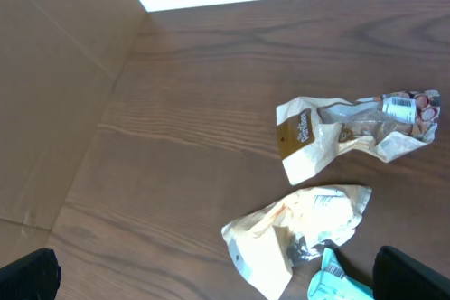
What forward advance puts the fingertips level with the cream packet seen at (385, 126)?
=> about 29.6 centimeters
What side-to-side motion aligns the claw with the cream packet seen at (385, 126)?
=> right 24.8 centimeters
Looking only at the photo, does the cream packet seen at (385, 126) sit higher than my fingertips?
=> yes
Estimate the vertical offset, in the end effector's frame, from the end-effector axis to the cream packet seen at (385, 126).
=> down 5.3 centimeters
